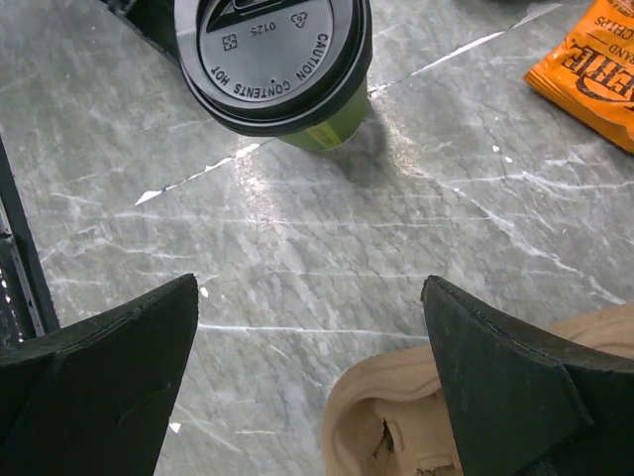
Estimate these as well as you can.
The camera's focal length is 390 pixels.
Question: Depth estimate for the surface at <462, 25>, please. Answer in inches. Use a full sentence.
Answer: Relative to the camera, the surface at <462, 25> sits at a depth of 10.1 in.

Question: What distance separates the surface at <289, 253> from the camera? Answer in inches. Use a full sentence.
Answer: In this image, the depth of the surface at <289, 253> is roughly 11.0 in.

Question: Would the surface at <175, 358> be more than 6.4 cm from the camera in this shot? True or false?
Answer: true

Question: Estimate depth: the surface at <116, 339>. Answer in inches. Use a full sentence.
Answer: The distance between the lens and the surface at <116, 339> is 3.6 in.

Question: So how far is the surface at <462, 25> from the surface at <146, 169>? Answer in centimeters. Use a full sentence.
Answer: A straight line from the surface at <462, 25> to the surface at <146, 169> would be 25.2 cm long.

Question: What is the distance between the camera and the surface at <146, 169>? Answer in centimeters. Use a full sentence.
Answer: Seen from the camera, the surface at <146, 169> lies at a depth of 30.4 cm.

